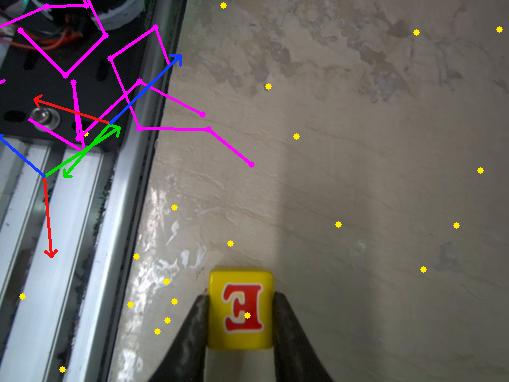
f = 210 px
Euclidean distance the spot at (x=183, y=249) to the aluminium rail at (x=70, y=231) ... 6.1 centimeters
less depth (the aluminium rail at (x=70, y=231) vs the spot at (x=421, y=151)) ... the aluminium rail at (x=70, y=231)
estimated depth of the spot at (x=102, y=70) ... 12.0 centimeters
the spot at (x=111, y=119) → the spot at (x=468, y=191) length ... 22.0 centimeters
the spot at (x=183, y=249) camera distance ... 11.3 centimeters
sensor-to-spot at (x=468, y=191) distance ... 14.5 centimeters
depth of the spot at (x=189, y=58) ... 13.8 centimeters
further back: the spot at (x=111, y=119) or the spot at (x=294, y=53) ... the spot at (x=294, y=53)
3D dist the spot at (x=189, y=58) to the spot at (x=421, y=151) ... 16.2 centimeters
